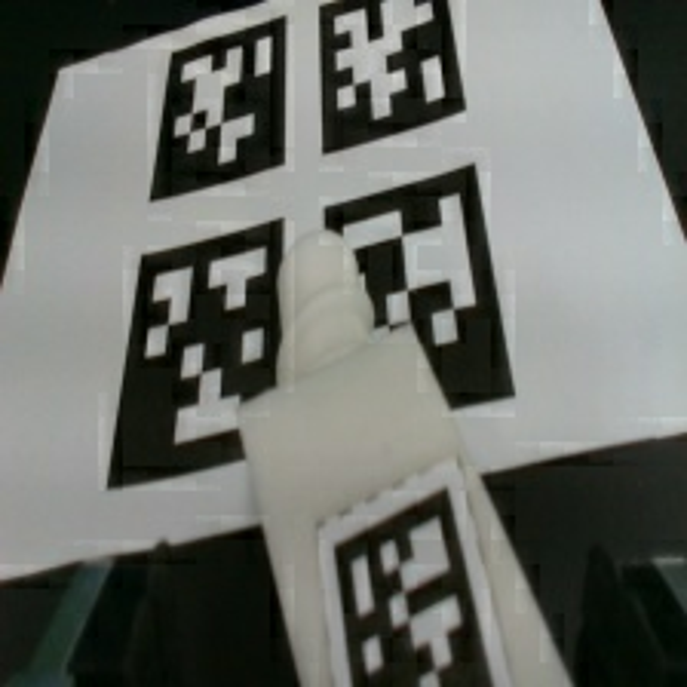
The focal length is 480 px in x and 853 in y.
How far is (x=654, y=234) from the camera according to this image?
13.3 cm

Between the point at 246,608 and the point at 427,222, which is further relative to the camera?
the point at 427,222

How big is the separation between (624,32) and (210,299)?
144mm

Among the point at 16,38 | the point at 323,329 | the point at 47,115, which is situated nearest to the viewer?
the point at 323,329

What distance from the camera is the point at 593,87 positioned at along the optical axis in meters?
0.155

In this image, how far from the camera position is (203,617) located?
0.383ft

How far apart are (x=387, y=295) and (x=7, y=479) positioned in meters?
0.114

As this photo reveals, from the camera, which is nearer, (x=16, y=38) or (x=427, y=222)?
(x=427, y=222)

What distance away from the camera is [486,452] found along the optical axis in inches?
4.70

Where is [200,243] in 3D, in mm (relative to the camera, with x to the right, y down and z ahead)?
(-48, -17, 159)

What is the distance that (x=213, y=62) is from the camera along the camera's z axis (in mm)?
191

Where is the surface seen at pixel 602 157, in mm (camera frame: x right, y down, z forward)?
(75, -30, 144)

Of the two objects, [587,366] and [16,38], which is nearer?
[587,366]

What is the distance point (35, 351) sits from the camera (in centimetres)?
15.5

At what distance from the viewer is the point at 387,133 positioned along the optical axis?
16.3 cm

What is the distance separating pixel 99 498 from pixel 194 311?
4.0 cm

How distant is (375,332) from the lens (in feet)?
0.447

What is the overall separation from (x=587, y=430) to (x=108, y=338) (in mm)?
137

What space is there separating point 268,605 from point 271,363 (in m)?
0.040

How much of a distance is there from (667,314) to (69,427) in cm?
16.5

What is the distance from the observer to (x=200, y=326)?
0.147 meters

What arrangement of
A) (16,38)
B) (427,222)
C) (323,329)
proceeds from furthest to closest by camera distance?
1. (16,38)
2. (427,222)
3. (323,329)

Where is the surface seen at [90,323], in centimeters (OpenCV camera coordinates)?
(-8.2, -0.3, 15.5)
